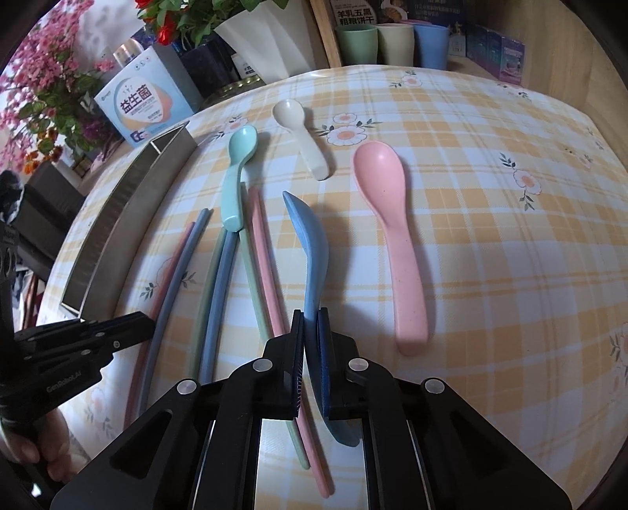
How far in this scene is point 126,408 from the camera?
0.422 ft

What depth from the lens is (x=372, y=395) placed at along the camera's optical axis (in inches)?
2.53

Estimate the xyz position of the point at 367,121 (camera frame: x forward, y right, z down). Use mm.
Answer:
(221, 61, -147)

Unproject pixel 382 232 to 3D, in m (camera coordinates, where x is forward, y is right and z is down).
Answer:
(0.152, 0.047, -0.018)

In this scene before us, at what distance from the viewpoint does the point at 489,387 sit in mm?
89

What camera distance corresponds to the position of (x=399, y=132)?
0.656 ft

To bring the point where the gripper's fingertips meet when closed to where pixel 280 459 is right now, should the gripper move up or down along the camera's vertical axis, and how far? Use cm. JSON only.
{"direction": "down", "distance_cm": 7.3}

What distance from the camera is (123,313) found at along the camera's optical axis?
18.0 cm

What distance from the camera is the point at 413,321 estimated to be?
110 mm

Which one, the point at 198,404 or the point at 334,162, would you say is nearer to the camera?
the point at 198,404

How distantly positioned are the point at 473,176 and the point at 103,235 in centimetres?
41.2

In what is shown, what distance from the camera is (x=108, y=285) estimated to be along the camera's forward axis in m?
0.178

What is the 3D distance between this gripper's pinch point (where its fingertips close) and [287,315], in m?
0.019

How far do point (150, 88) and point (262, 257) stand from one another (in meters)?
0.591

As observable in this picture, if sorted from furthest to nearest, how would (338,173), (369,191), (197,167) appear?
1. (197,167)
2. (338,173)
3. (369,191)

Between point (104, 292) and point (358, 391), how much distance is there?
24.0 centimetres

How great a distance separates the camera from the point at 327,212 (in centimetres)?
17.1

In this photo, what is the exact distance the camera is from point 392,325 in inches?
4.83

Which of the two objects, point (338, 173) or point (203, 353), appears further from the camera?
point (338, 173)

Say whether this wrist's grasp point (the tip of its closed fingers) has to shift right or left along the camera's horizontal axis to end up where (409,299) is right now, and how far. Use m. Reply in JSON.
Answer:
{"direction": "right", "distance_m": 0.048}

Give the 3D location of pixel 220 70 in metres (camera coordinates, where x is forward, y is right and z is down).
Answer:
(0.475, -0.243, -0.517)

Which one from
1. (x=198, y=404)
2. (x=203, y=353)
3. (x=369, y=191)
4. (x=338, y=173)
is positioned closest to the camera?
(x=198, y=404)

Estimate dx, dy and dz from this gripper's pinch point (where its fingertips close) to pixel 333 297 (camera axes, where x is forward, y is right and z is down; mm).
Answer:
(10, 12, -15)

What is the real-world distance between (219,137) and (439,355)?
13.66 inches

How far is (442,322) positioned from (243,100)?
426mm

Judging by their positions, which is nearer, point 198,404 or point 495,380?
point 198,404

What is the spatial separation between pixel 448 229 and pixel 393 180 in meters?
0.051
